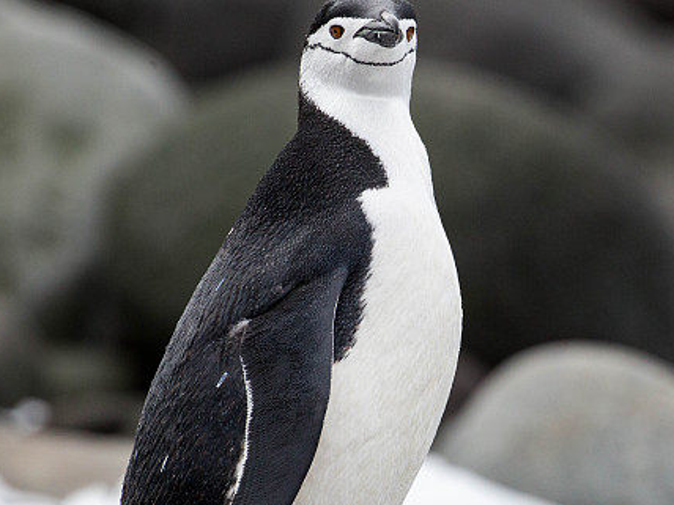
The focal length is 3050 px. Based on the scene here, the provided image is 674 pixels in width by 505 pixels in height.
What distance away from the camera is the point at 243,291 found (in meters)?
4.98

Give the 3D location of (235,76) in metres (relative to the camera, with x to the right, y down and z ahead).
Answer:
(-0.65, -1.12, 19.47)

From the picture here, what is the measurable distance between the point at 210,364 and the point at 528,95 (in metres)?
15.7

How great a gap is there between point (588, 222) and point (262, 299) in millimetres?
7763

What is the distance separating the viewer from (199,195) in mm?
12499

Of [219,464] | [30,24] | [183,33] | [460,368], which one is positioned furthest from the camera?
[183,33]

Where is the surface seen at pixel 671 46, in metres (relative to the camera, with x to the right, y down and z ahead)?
(2.80, -1.72, 25.39)

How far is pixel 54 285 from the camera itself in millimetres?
13647

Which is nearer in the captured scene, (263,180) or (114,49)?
(263,180)

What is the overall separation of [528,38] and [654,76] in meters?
1.63

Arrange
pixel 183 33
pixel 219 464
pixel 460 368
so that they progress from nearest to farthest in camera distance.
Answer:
pixel 219 464
pixel 460 368
pixel 183 33

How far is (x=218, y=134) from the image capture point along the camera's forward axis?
12.8 m

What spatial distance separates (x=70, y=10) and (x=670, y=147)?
4690 millimetres

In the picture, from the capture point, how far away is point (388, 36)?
4.98 meters

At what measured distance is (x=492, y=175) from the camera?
12426mm

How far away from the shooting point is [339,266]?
494cm

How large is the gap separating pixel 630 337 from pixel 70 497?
4.38 meters

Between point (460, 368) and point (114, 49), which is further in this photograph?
point (114, 49)

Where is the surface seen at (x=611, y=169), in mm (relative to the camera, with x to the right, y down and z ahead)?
(1157, -352, 12807)

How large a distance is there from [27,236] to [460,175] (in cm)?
230

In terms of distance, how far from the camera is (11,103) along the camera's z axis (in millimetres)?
13983

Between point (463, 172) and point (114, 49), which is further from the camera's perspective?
point (114, 49)

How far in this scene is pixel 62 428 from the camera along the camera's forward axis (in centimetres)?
1123
